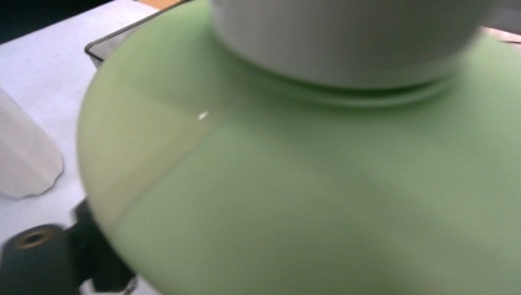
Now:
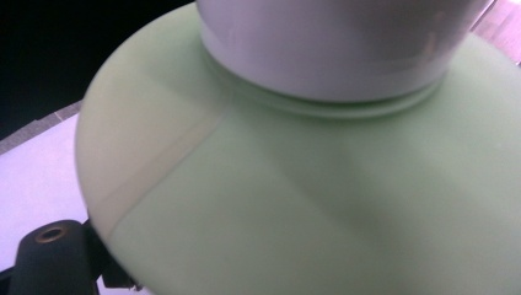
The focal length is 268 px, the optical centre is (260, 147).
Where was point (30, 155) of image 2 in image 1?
out of view
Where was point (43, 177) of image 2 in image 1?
out of view
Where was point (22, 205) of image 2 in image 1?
out of view
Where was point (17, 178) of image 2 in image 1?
out of view
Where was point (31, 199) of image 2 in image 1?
out of view
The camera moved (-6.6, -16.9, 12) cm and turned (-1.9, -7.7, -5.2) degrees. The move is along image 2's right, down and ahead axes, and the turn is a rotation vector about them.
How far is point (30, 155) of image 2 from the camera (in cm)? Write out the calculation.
Same point in image 1: out of view, so can't triangulate
Depth by eye ~ 28.1 cm
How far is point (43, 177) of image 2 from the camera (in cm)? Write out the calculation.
Same point in image 1: out of view, so can't triangulate
Depth by eye ~ 26.4 cm
